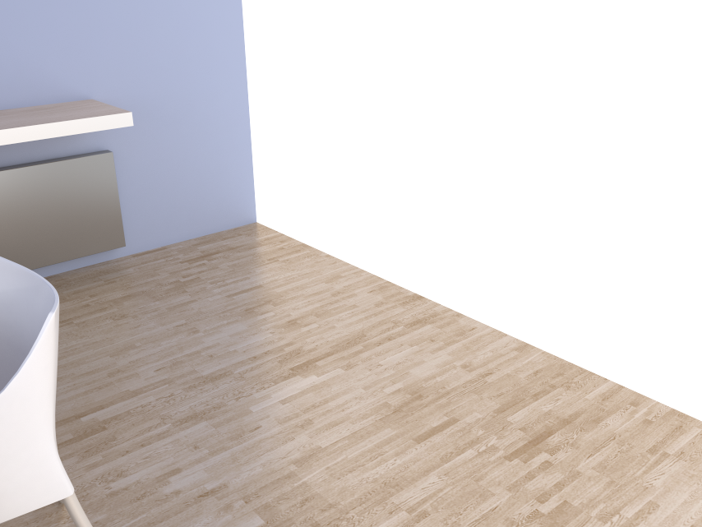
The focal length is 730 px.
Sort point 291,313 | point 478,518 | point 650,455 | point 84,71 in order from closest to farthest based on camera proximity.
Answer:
point 478,518, point 650,455, point 291,313, point 84,71

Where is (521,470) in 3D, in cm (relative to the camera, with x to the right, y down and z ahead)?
(52, 63, 222)

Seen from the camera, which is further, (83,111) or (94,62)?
(94,62)

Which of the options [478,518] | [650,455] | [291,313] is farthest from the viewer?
[291,313]

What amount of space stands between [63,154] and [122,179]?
323 mm

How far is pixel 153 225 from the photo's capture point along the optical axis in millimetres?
3966

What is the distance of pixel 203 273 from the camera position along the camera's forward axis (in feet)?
12.1

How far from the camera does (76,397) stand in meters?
2.64

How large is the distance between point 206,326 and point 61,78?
1399 millimetres

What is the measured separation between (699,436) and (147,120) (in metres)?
2.91

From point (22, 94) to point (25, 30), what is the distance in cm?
29

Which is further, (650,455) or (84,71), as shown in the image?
(84,71)

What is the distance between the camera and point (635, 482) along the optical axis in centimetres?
216

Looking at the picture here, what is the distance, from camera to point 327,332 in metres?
3.07

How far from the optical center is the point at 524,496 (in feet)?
6.92

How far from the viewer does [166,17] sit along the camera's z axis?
3.68 m

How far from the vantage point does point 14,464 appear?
4.94ft

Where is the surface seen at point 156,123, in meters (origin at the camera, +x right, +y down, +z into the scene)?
(-1.02, -0.73, 3.81)

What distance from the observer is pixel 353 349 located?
2.93m

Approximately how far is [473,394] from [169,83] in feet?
7.54

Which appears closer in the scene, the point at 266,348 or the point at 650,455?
the point at 650,455

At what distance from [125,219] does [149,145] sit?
1.33 ft

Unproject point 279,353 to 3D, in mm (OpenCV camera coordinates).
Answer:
(-286, 359, 2909)
